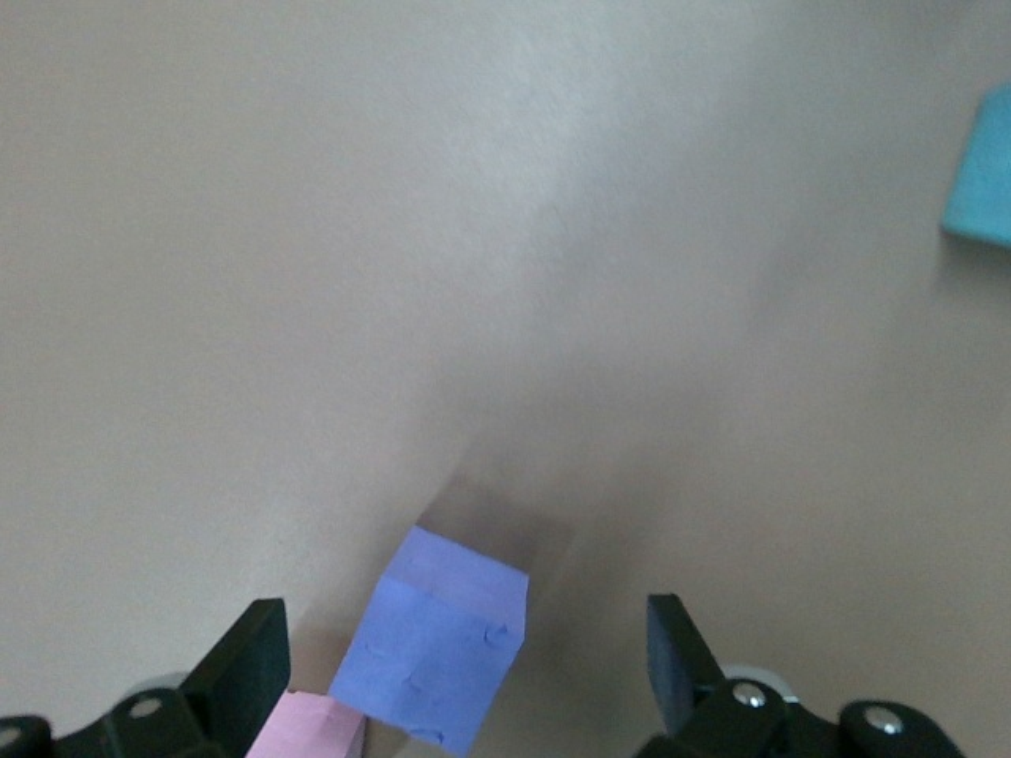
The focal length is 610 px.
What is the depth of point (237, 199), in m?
0.283
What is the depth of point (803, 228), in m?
0.272
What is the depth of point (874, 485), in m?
0.285
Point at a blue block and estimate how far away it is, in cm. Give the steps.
Position in the image: (439, 632)
Opposite edges: (396, 725), (478, 554)
Size in the image = sqrt((478 - 396)^2 + (725 - 554)^2) = 190 px
Actual size: about 7.8 cm
Distance from the camera = focal length * actual size / size in the image = 610 * 7.8 / 190 = 25.0 cm
